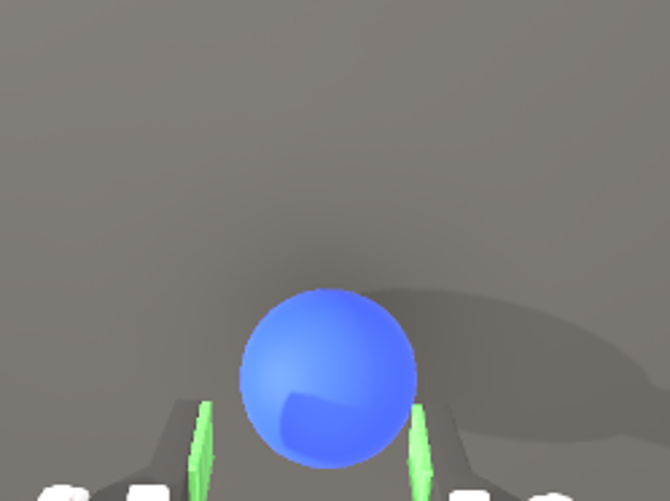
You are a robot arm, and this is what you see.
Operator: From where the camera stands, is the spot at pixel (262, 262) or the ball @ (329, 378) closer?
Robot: the ball @ (329, 378)
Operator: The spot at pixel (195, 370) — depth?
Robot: 231 millimeters
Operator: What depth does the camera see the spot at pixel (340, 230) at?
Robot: 211 millimeters
